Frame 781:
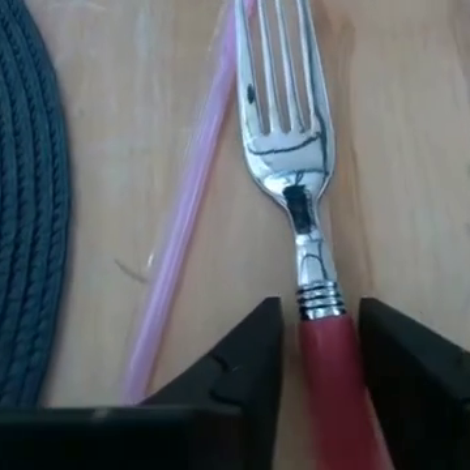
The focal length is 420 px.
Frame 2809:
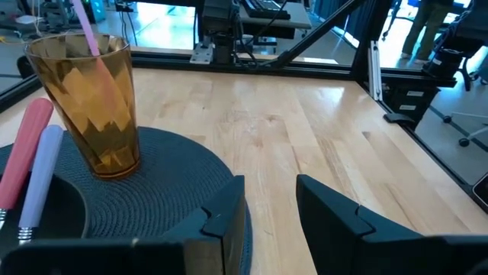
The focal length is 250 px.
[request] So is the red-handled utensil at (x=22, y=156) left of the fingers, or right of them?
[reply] left
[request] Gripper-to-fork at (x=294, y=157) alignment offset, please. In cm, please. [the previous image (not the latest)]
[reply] left: 0.6, up: 4.0
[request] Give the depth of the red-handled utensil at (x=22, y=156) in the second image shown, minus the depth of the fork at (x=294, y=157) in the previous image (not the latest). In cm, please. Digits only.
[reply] 10.8
